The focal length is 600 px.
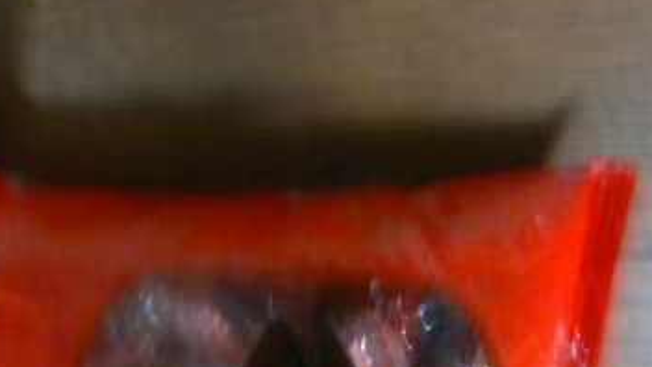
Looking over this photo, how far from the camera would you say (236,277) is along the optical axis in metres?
0.112

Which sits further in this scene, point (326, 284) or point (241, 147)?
point (241, 147)

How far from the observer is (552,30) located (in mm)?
112

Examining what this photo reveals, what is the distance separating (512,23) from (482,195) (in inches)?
1.30

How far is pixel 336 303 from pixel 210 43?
0.060 metres

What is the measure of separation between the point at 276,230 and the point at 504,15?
0.059 metres

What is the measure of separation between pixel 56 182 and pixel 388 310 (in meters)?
0.088

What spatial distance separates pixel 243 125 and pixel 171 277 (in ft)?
0.118

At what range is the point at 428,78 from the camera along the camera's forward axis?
0.119 m

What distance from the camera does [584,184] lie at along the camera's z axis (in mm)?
112

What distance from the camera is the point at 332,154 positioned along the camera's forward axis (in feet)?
0.420

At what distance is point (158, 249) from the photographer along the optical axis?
116 mm

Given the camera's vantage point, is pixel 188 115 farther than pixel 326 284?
Yes

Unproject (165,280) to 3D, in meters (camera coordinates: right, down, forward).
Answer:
(-0.030, 0.018, 0.114)

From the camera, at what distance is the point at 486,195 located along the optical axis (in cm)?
11.4

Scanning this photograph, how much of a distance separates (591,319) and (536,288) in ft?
0.056

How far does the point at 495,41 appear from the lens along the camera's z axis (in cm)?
11.4

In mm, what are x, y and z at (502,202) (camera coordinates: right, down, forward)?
(32, 3, 112)

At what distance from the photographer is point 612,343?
0.128 metres

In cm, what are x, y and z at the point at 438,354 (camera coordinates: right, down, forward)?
(2.0, 3.0, 11.0)
